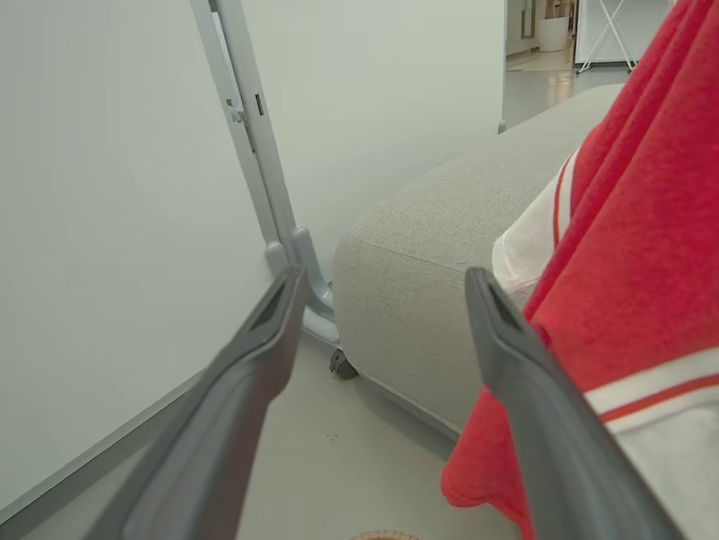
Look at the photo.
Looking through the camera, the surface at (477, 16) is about 1.07 metres away.
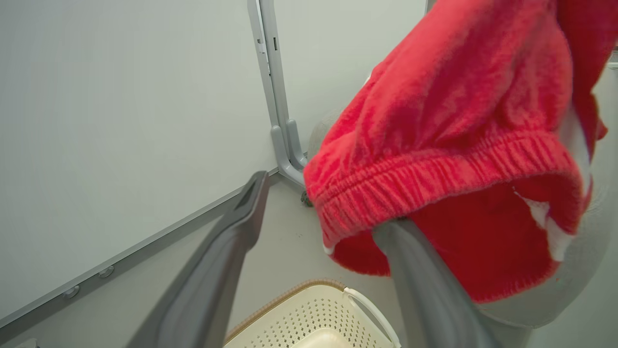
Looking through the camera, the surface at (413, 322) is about 0.06 metres away.
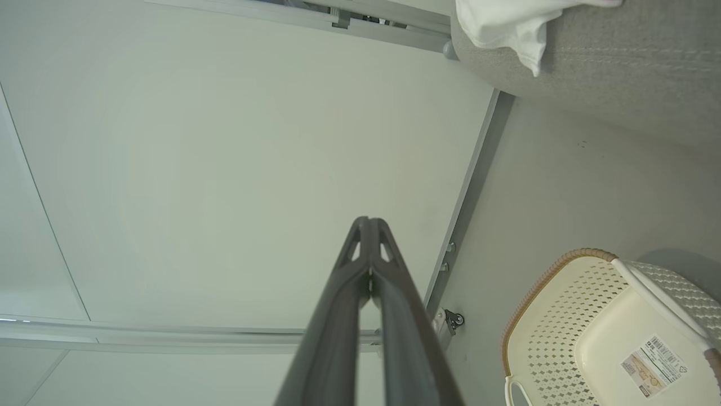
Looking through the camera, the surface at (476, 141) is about 0.75 metres away.
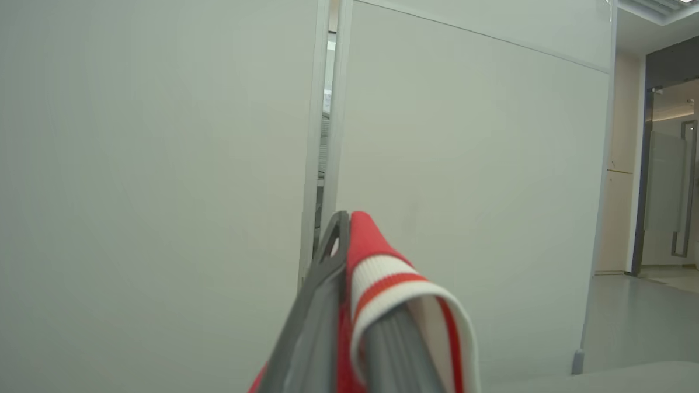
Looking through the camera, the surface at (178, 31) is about 0.64 metres away.
